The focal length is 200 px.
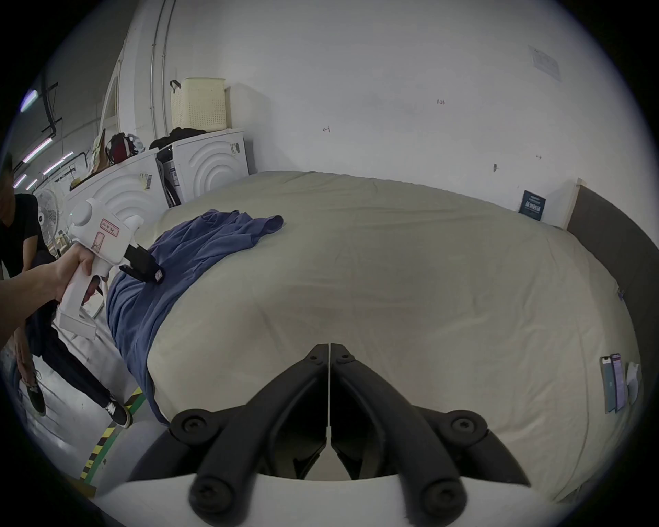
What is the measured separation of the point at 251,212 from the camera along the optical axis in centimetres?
57.2

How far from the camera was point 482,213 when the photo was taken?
57.2 centimetres

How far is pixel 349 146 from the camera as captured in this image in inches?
40.04

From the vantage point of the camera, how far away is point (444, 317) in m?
0.251

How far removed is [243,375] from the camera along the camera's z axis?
0.641 ft

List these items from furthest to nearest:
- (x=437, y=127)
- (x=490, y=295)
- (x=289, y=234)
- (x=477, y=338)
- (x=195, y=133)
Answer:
(x=195, y=133) → (x=437, y=127) → (x=289, y=234) → (x=490, y=295) → (x=477, y=338)

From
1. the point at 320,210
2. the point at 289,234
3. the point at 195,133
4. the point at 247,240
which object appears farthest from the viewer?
the point at 195,133

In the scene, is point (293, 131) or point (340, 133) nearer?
point (340, 133)

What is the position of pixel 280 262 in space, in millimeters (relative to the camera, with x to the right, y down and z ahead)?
(-94, -2, 365)

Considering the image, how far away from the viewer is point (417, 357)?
0.208 m

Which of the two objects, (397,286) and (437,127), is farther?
(437,127)

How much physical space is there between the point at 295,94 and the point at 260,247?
3.847 feet

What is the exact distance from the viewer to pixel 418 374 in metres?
0.190

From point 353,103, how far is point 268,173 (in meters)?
0.689

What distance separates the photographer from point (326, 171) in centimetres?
117.1

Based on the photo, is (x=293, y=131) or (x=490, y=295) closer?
(x=490, y=295)

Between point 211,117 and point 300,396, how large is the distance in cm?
170.0

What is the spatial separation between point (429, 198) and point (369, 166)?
1.665ft

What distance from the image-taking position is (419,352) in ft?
0.698

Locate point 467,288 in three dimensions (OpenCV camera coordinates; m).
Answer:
(0.246, 0.045, 0.289)

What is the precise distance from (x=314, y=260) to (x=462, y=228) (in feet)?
1.397

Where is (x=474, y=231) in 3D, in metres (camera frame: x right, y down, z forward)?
(0.412, -0.091, 0.451)

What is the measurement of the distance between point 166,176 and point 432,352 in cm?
135.0
